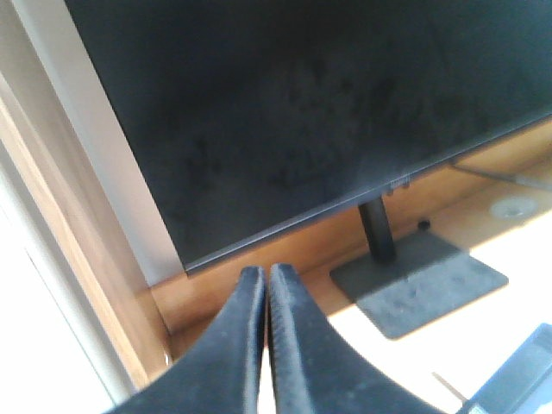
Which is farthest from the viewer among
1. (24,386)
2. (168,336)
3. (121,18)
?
(168,336)

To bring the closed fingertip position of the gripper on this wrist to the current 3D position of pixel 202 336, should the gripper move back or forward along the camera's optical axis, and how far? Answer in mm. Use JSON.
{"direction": "back", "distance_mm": 39}

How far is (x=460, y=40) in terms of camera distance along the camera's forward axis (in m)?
0.487

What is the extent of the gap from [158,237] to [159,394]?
601 mm

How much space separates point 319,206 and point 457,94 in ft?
0.689

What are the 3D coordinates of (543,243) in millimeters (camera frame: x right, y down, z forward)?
(370, 72, 567)

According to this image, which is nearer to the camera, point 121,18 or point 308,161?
point 121,18

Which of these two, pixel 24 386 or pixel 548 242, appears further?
pixel 548 242

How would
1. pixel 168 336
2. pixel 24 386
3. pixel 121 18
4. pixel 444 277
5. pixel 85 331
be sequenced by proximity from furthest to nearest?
pixel 168 336, pixel 444 277, pixel 85 331, pixel 24 386, pixel 121 18

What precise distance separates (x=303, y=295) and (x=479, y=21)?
505 millimetres

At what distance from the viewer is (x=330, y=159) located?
1.580 ft

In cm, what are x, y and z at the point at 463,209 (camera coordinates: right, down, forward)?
(33.3, 3.3, 71.5)

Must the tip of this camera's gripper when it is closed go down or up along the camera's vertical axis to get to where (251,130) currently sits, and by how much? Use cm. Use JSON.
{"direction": "up", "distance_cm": 9.3}

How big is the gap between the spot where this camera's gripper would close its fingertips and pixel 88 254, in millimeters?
312

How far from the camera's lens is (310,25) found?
1.448ft

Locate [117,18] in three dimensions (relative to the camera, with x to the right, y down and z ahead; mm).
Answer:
(-137, -159, 397)

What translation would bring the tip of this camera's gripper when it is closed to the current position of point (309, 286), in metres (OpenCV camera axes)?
(0.068, 0.121, 0.537)

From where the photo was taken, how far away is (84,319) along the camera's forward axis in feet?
1.663

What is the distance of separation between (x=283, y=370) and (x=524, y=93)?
56.9cm

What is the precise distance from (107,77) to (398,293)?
437mm

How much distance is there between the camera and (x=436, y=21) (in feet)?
1.558

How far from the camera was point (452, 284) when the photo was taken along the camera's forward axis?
54.7cm

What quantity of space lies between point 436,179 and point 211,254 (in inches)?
17.79

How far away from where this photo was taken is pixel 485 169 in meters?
0.764

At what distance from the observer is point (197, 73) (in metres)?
0.425

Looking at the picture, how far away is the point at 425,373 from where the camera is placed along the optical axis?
1.452 ft

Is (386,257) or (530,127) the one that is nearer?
(530,127)
